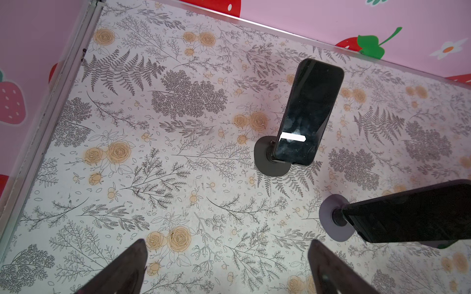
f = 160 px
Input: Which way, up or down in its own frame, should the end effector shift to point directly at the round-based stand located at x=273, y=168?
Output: down
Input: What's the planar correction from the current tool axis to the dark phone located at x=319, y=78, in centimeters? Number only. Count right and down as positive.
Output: [12.9, -7.1]
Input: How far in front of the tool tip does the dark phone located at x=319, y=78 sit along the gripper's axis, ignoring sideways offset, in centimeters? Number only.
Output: 19.4
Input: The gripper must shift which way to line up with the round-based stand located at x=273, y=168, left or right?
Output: right
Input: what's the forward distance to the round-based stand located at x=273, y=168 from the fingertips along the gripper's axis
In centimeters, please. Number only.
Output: 21.9
